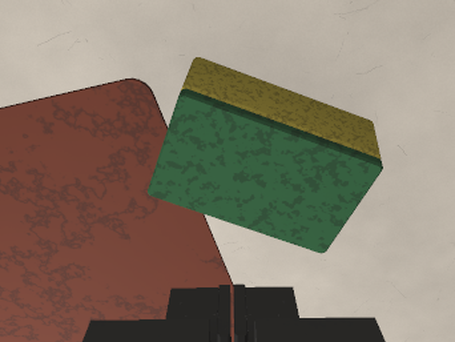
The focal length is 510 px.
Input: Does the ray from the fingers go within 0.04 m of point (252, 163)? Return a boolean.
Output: true
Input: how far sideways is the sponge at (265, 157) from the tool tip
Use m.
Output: right: 0.016 m
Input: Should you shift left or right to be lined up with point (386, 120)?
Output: right
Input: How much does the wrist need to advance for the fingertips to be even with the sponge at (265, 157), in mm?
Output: 126 mm
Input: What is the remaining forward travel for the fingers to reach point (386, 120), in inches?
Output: 6.3 in
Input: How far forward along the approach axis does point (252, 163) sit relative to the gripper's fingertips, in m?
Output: 0.128 m
